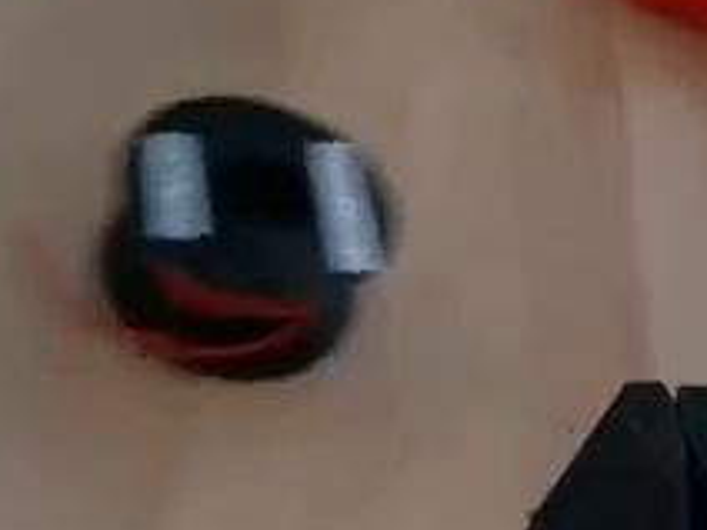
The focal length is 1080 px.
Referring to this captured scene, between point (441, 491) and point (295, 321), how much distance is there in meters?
0.057

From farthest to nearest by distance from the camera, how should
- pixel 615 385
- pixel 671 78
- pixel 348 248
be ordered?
pixel 671 78 → pixel 615 385 → pixel 348 248

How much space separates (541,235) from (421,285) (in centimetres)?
5.4

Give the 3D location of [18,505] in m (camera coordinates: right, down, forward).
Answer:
(-0.067, 0.049, 0.241)

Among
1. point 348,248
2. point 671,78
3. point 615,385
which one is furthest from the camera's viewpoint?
point 671,78

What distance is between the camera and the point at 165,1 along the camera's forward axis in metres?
0.364

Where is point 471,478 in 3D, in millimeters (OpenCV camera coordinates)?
(31, 55, 280)

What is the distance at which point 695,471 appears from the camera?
8.0cm

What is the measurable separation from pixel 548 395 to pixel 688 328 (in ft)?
0.224

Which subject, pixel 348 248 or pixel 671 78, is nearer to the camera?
pixel 348 248

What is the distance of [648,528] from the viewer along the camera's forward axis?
0.071 m

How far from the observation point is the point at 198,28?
36.1cm

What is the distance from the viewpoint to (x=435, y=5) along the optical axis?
0.418 m

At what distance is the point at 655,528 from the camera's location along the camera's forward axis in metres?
0.071

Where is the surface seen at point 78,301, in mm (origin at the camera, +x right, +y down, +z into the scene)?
(-64, 9, 279)

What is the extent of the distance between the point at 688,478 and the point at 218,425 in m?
0.198

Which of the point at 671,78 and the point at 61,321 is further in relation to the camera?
the point at 671,78

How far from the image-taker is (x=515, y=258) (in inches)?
13.38

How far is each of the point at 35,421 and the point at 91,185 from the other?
0.242 feet

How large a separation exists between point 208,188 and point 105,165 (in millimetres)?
51

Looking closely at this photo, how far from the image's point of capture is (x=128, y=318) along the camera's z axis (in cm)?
27.7

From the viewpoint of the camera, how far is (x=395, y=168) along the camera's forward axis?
0.350 metres

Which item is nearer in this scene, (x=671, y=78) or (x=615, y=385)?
(x=615, y=385)
